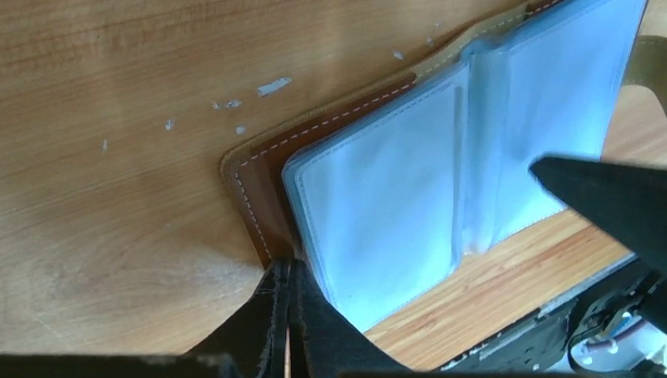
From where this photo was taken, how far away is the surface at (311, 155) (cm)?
12.5 centimeters
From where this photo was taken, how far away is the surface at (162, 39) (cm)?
9.4 centimeters
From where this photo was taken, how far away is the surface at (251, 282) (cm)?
15.0 centimeters
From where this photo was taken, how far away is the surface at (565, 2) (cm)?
15.1 centimeters
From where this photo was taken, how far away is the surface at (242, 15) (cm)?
10.1 centimeters
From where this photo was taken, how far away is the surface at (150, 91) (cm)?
9.8 centimeters
